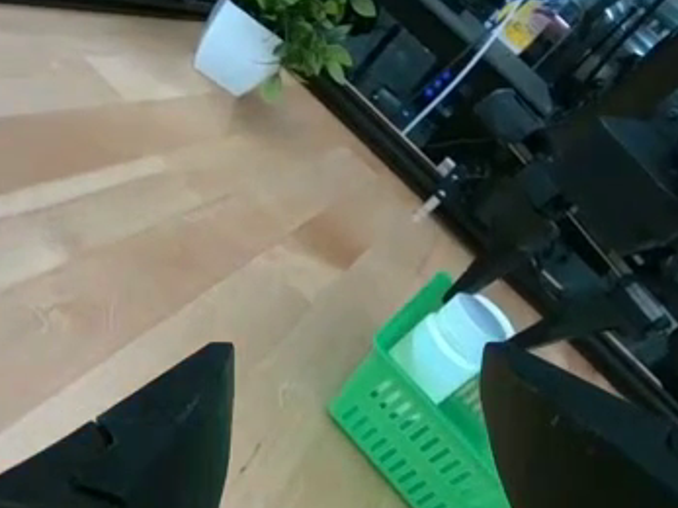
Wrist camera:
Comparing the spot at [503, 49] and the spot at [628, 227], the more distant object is the spot at [503, 49].
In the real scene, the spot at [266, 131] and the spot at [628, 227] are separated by 37.3 cm, point to point.
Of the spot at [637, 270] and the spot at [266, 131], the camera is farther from the spot at [266, 131].
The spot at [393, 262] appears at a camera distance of 56.1 cm.
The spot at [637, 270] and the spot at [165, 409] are 28.3 cm apart.
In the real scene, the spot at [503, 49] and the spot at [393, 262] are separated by 68.0 cm, point to point.
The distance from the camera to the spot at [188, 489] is 7.7 cm.
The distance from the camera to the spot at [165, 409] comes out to 7.6 cm.
